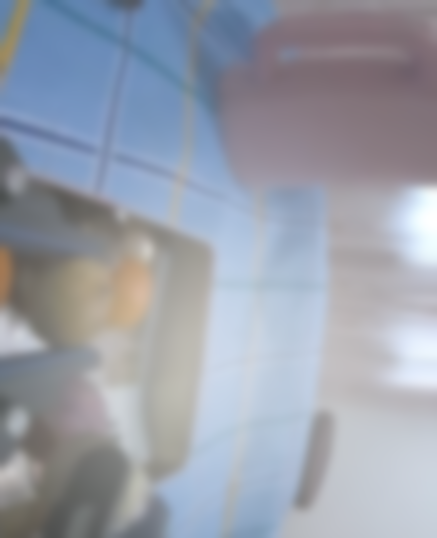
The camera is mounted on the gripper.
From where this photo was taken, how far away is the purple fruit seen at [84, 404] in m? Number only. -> 0.146
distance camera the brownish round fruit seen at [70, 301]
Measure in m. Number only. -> 0.101
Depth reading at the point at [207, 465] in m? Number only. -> 0.344
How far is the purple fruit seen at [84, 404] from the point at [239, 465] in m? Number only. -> 0.313
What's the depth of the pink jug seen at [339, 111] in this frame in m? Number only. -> 0.288
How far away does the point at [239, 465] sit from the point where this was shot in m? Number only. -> 0.398
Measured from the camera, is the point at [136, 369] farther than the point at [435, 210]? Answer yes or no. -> No
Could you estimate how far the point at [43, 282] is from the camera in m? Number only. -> 0.101
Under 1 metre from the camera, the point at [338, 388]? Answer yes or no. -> No
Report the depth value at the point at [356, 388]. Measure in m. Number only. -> 2.194
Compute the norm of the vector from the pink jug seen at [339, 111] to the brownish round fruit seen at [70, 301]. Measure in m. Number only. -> 0.273
